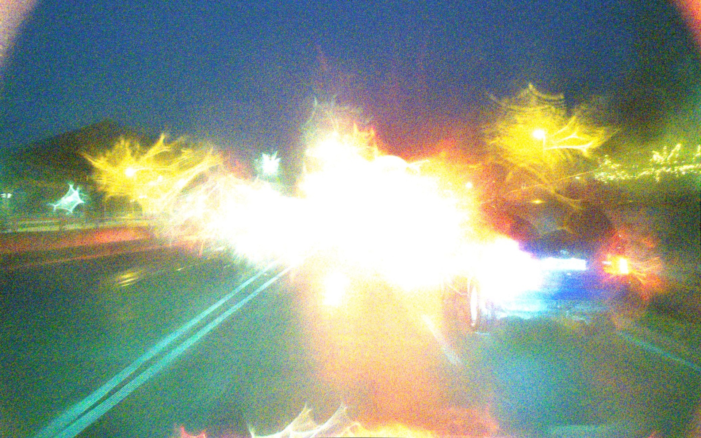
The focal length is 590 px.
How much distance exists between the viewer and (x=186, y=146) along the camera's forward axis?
46451 mm

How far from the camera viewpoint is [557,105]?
22.1 ft

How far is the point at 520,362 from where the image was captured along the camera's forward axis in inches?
261

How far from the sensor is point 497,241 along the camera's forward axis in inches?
269

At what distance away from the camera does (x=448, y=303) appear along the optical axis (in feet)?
34.2

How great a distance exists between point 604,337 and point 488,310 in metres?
1.30

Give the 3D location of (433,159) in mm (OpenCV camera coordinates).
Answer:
(9569, -6588, 72780)

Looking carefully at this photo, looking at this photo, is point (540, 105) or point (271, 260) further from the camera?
point (271, 260)

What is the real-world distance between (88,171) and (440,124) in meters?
40.0

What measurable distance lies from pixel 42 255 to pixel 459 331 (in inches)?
498

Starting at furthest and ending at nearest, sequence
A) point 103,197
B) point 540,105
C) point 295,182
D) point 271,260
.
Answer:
point 103,197 > point 295,182 > point 271,260 > point 540,105

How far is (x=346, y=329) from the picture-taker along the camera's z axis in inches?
310

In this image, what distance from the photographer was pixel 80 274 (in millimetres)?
13732

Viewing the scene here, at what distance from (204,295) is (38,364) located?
15.1ft

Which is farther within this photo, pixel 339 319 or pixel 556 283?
pixel 339 319

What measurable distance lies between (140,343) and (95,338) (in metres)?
0.76

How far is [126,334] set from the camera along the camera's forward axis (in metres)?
7.37

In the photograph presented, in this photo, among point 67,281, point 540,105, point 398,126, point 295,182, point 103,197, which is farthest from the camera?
point 398,126

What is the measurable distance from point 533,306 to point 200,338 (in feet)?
13.2

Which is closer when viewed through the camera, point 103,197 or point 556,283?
point 556,283

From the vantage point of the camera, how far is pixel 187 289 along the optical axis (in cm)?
1121

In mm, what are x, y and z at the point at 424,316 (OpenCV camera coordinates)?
(1030, 1465, 8975)

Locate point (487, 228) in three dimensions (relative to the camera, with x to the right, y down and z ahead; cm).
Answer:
(153, 14, 687)
